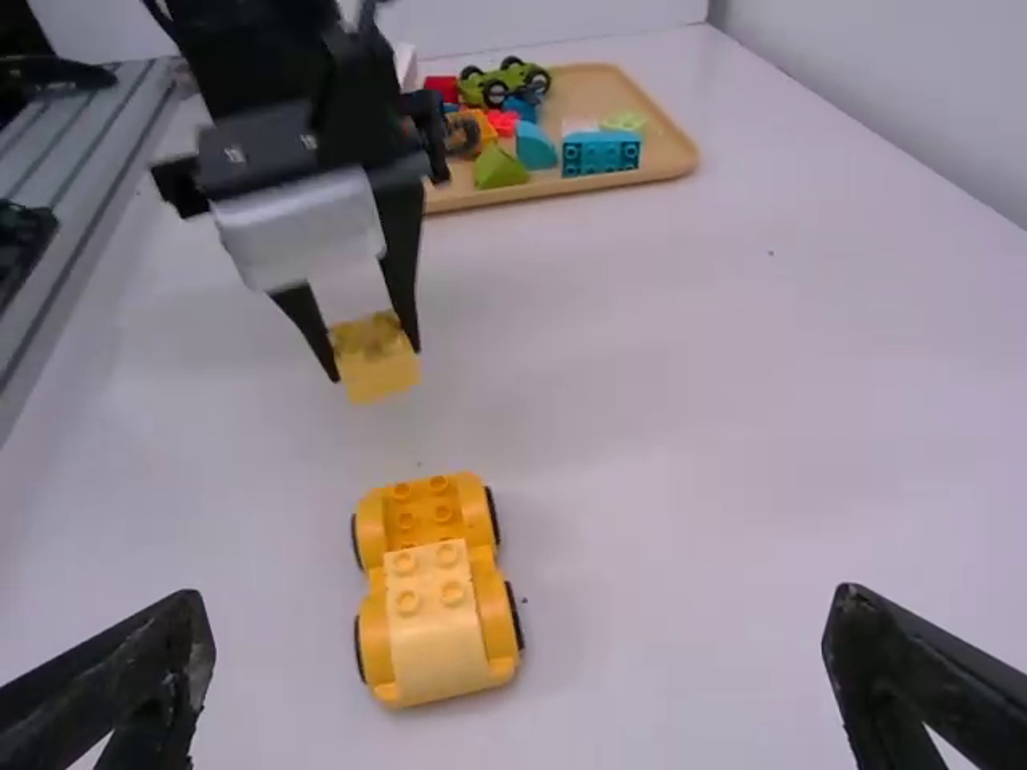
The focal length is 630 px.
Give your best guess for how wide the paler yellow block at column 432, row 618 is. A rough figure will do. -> 5 centimeters
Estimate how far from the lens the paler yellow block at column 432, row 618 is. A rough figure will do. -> 22 centimeters
